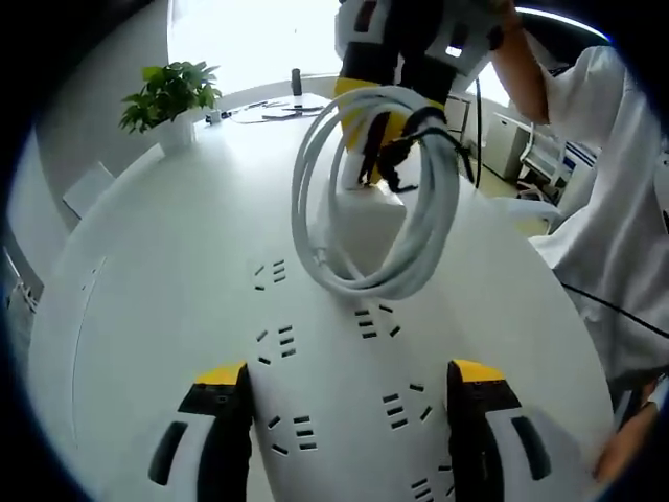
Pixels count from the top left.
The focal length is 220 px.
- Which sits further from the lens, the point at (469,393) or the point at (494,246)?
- The point at (494,246)
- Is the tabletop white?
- Yes, it is white.
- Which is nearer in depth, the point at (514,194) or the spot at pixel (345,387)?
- The spot at pixel (345,387)
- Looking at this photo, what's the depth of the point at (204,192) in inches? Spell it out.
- Eleven inches
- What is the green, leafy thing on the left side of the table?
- It is a potted plant.
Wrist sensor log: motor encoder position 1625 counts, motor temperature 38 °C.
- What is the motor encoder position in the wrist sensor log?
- The motor encoder position is 1625 counts.
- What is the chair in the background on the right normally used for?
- It is normally used for sitting on.
